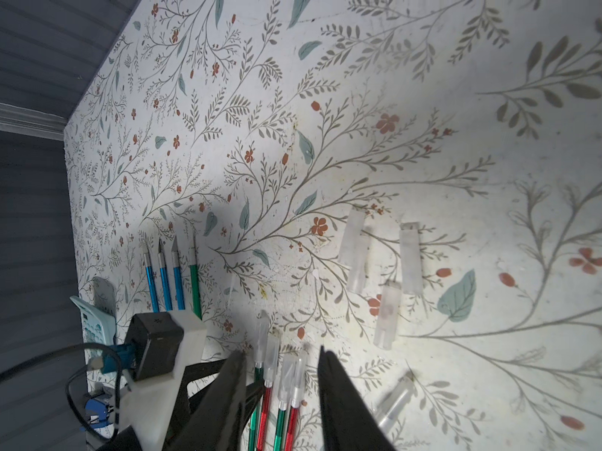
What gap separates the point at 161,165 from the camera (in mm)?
358

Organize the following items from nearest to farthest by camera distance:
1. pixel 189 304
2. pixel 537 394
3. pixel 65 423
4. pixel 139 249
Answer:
pixel 537 394 → pixel 189 304 → pixel 139 249 → pixel 65 423

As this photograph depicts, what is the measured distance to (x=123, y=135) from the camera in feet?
1.395

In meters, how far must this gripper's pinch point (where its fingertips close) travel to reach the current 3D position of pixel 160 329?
0.109

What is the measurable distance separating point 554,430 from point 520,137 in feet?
0.487

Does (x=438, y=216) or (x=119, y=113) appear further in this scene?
(x=119, y=113)

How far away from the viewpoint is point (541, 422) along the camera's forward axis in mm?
150

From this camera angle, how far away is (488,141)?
15.6cm

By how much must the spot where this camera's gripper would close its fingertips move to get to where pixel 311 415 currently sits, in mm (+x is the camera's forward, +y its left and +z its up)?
(136, -14, -110)

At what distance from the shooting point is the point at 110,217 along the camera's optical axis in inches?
18.48

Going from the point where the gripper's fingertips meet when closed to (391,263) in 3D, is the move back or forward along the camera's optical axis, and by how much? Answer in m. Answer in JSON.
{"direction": "forward", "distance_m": 0.093}

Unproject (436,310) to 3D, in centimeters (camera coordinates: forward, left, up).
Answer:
(17.5, -8.8, -5.2)

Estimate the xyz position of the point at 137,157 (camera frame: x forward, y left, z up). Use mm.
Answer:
(397, 270, 105)

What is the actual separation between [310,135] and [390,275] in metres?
0.125

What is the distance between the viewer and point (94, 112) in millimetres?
497

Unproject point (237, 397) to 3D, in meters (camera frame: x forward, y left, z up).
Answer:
(0.078, 0.020, -0.050)

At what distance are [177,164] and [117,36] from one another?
0.321 meters

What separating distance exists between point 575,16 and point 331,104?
13.5cm

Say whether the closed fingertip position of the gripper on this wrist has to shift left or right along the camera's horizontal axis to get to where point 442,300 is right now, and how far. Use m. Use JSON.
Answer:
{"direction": "right", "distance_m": 0.097}

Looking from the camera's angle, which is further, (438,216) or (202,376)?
(202,376)

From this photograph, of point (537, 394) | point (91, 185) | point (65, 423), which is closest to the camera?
point (537, 394)

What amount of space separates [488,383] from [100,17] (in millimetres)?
711

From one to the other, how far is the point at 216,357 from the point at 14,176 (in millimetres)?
699

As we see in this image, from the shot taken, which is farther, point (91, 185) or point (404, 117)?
point (91, 185)

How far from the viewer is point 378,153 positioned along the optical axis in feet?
0.625

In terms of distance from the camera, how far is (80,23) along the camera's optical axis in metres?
0.434

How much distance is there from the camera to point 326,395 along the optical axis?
0.255 ft
